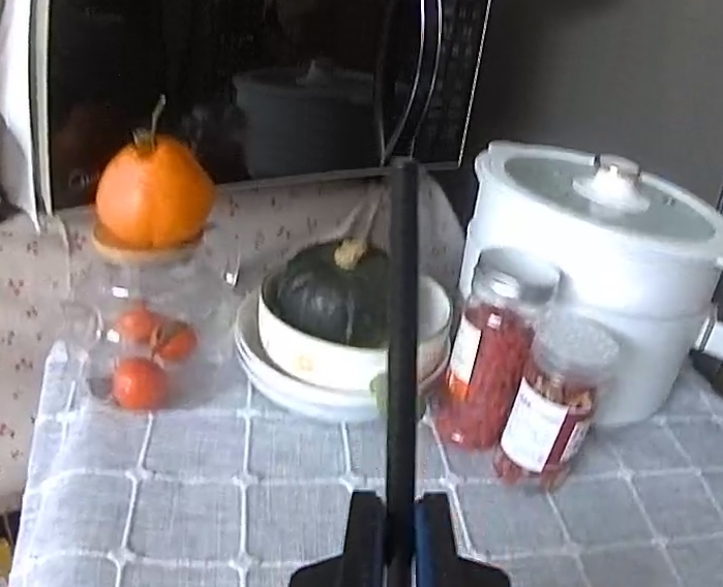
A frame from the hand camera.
Based on this photo, what's the distance between the spot at (133,315) and the spot at (340,313)? Use cm.
15.5 centimeters

What is the distance between the camera and the spot at (157,251)? Use cm.
41.6 centimeters

Any idea how far the spot at (660,496) is from the spot at (157,251)? Use cm.
41.3 centimeters

